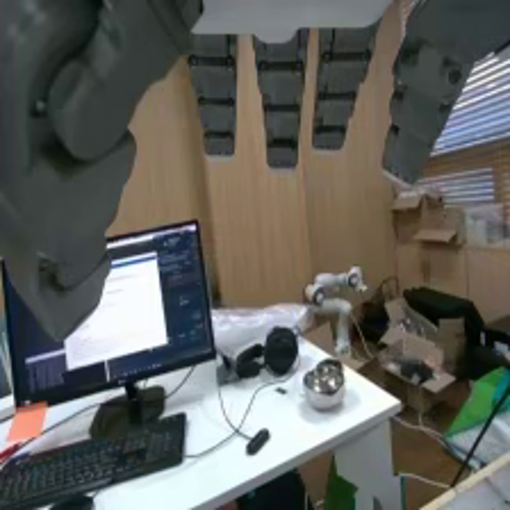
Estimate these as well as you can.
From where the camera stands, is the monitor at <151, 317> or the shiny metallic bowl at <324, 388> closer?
shiny metallic bowl

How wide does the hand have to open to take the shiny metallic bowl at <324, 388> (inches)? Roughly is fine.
4

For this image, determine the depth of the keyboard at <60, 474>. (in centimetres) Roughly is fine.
72

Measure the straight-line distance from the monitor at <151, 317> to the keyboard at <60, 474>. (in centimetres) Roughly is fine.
35

